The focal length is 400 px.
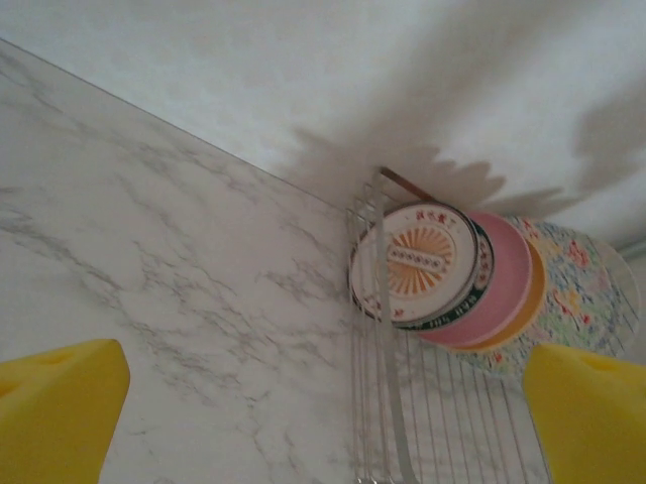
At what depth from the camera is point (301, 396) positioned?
43.3 centimetres

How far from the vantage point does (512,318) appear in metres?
0.467

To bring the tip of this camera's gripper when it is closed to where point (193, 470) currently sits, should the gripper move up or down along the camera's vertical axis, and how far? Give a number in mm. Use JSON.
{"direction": "down", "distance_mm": 167}

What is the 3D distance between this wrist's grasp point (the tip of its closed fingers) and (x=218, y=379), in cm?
32.6

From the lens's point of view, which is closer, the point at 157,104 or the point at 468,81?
the point at 468,81

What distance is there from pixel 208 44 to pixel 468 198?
0.428 meters

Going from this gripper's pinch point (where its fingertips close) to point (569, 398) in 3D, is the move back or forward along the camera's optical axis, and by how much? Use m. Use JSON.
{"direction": "back", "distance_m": 0.017}

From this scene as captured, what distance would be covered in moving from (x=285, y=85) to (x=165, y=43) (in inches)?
5.32

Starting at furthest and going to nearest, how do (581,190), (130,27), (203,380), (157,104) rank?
(581,190)
(157,104)
(130,27)
(203,380)

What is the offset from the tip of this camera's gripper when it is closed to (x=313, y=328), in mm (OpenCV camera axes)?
(-11, 79, 395)

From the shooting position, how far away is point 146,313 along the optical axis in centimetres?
37.4

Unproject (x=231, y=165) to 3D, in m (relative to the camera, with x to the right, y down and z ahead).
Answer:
(-0.123, -0.102, 0.539)

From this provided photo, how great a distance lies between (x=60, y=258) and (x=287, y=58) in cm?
30.4

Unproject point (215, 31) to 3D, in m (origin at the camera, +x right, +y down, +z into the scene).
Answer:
(-0.111, -0.218, 0.410)

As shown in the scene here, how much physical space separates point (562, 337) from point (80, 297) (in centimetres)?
56.5

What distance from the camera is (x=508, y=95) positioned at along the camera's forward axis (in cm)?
46.6

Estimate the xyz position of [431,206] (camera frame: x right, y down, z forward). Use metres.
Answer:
(0.149, -0.046, 0.537)

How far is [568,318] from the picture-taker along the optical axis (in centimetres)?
52.7

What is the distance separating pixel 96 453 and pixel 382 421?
44.9 cm

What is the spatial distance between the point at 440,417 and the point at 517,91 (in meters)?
0.440

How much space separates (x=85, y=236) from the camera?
14.69 inches

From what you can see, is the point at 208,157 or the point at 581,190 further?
the point at 581,190

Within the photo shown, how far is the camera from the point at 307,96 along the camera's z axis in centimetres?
47.1

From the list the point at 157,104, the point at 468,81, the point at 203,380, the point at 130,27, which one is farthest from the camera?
the point at 157,104

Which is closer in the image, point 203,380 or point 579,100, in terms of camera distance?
point 203,380

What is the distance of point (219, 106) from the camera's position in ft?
1.592

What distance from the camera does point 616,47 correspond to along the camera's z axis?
16.36 inches
